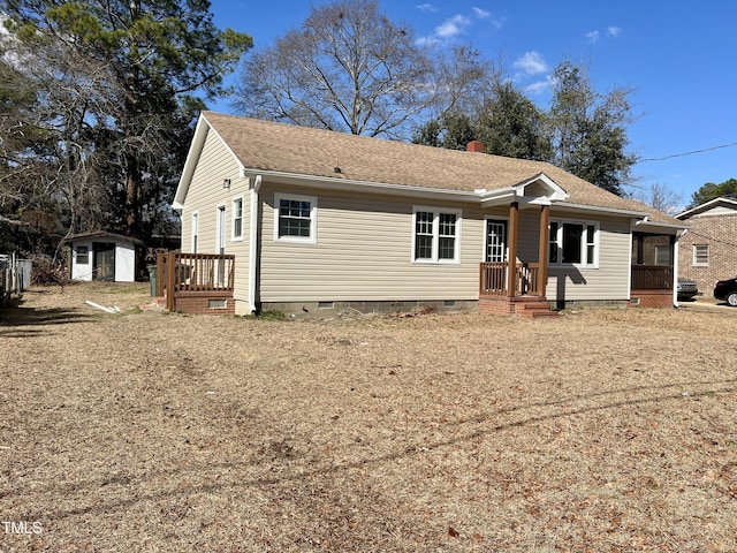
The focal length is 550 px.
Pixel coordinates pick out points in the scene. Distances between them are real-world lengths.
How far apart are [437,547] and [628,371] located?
4.75 m

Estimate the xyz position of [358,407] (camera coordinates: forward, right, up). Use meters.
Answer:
(5.30, -0.09, -1.26)

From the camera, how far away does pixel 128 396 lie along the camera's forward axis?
5.62m

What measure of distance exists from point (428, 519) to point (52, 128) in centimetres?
2772

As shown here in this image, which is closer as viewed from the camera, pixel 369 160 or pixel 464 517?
pixel 464 517

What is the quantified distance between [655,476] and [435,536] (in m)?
1.75

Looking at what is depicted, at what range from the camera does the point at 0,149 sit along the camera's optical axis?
2494 cm

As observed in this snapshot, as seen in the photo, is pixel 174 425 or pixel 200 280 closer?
pixel 174 425

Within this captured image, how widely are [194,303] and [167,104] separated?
19.1m

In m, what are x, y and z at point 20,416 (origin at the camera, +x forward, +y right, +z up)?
(4.87, -3.08, -1.24)

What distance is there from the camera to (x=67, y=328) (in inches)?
404

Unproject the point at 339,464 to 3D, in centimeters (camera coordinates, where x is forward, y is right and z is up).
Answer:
(395, -21, -135)

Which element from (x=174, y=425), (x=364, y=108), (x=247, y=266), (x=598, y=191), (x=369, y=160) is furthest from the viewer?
(x=364, y=108)

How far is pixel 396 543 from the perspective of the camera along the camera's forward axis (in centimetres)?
290

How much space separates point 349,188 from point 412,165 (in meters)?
3.25

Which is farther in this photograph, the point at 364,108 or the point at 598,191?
the point at 364,108

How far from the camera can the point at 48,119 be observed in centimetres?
2591

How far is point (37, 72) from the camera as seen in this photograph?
24984 mm

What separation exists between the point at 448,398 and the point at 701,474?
2345mm

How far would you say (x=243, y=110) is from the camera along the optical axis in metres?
34.5

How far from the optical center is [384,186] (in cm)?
1262

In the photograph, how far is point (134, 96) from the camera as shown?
26.6 meters

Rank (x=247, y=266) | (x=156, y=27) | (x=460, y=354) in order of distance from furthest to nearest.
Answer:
(x=156, y=27), (x=247, y=266), (x=460, y=354)
